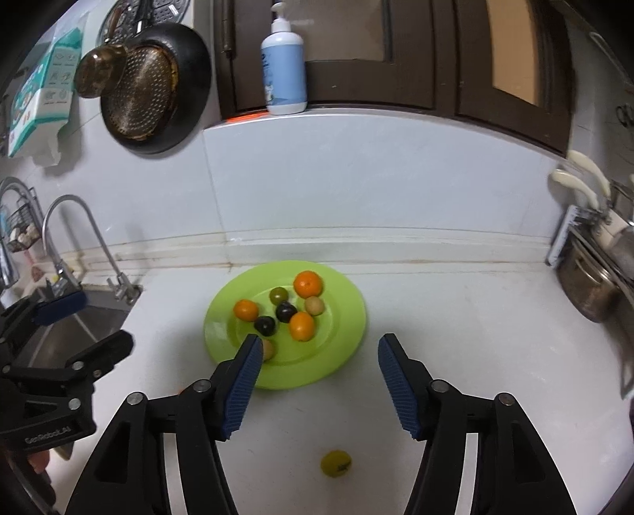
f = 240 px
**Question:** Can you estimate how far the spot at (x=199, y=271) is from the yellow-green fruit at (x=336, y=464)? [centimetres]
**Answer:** 39.1

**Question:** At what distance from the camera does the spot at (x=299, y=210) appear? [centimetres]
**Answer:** 37.5

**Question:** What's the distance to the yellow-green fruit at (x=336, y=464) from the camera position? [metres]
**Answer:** 0.166

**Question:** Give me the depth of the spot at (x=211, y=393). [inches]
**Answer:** 2.8

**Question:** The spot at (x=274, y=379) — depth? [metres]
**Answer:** 0.245

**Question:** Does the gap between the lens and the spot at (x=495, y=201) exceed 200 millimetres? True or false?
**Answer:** True.

